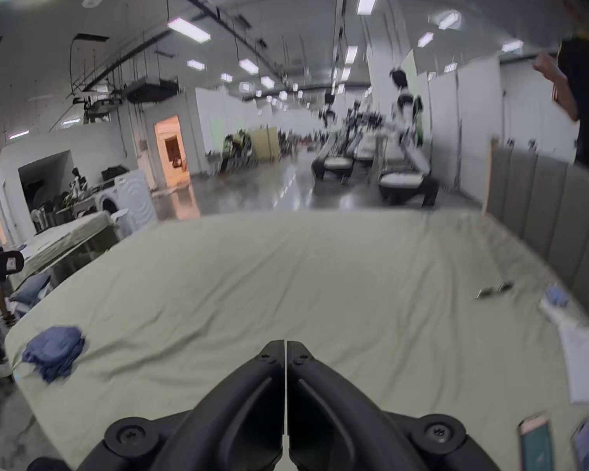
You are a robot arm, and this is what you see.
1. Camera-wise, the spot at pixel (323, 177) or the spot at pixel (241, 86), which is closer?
the spot at pixel (323, 177)
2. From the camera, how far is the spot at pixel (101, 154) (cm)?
about 494 centimeters
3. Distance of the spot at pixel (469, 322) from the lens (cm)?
about 34 centimeters
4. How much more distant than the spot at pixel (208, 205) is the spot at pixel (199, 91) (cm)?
about 244 centimeters
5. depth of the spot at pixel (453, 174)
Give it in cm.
about 278 centimeters
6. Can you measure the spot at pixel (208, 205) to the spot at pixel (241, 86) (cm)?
about 618 centimeters
